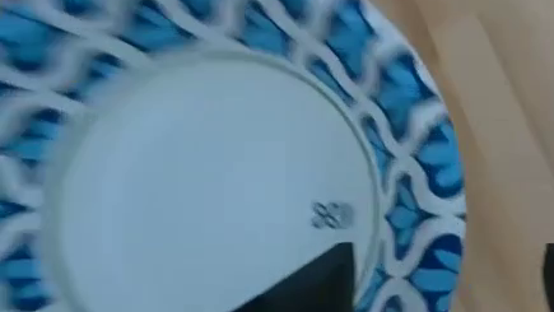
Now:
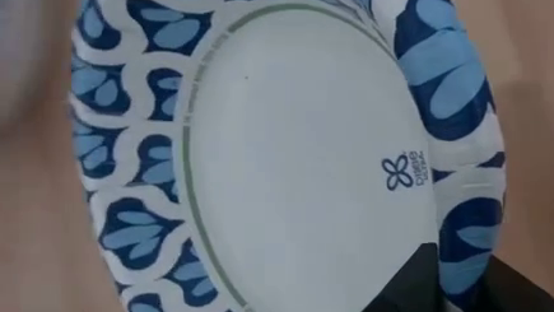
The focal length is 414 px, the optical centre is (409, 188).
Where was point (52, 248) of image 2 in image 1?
out of view
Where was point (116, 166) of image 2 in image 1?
out of view
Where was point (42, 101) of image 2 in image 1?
out of view
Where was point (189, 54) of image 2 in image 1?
out of view
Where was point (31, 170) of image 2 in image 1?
out of view
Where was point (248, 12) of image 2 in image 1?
out of view
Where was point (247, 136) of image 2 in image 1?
out of view
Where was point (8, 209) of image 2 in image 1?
out of view
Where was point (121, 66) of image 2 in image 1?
out of view
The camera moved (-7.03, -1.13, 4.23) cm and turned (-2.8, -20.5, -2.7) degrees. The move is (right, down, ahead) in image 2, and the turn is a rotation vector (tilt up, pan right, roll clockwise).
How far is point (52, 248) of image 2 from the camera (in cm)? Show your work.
Same point in image 1: out of view, so can't triangulate
Depth ~ 24.8 cm
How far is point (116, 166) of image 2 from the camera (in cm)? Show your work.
Same point in image 1: out of view, so can't triangulate
Depth ~ 16.8 cm
